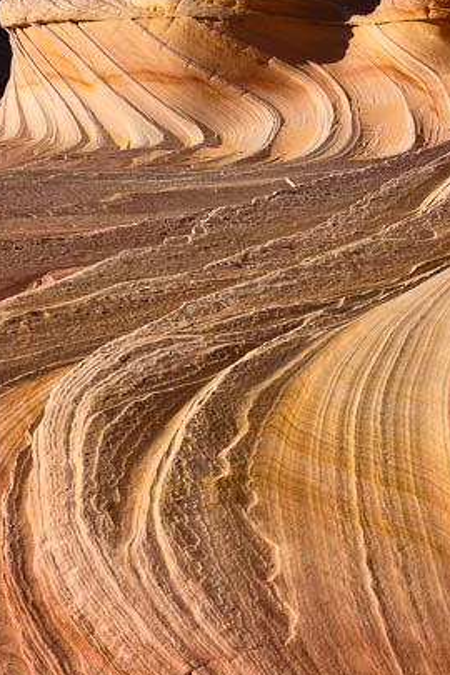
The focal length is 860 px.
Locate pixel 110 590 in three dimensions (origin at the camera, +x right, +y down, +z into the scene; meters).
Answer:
(-0.36, 0.80, 2.74)

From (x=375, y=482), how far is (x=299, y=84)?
1282 cm

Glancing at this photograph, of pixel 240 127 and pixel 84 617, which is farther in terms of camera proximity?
pixel 240 127

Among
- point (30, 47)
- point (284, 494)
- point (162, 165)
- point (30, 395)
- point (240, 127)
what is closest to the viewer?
point (284, 494)

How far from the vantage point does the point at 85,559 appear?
2878mm

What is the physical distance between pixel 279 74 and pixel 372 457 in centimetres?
1294

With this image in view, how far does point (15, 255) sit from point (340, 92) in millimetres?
9364

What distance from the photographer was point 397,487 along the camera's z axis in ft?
10.5

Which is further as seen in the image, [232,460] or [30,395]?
[30,395]

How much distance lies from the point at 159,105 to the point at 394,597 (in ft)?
41.7

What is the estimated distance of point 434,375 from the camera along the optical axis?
4.08 m

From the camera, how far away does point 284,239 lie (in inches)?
258

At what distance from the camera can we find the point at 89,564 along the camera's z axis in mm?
2851

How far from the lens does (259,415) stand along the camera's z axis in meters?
3.71

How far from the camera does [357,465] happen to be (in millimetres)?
3357

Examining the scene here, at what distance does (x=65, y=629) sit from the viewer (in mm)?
2657

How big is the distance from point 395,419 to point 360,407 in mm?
174

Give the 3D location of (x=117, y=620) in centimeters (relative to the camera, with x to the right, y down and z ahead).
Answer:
(-32, 86, 264)

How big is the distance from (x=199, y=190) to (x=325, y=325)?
4543mm

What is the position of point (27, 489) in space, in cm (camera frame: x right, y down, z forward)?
(-75, 58, 335)

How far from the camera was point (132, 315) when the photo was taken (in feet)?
17.1

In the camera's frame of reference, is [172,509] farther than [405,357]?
No

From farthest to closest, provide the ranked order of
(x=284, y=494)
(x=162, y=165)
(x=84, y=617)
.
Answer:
1. (x=162, y=165)
2. (x=284, y=494)
3. (x=84, y=617)
